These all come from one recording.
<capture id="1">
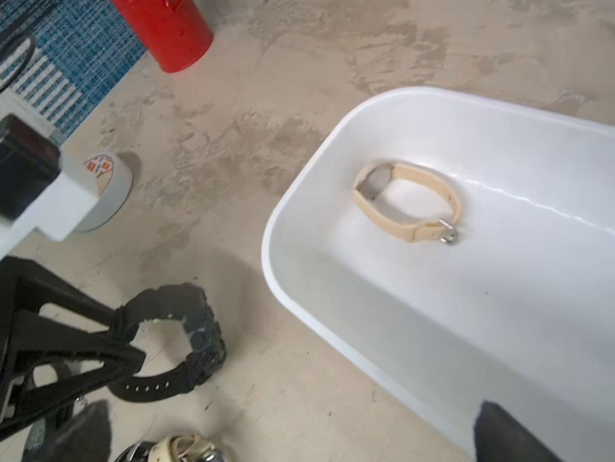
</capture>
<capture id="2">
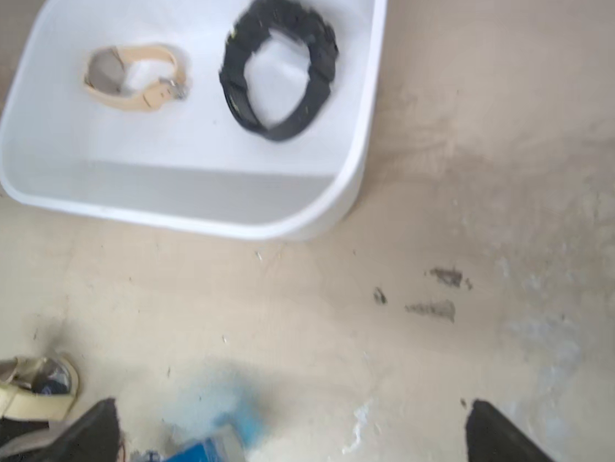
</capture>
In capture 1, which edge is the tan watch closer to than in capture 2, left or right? Right.
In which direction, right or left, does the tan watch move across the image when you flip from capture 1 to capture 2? Left.
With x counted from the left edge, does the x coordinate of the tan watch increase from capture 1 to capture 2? No.
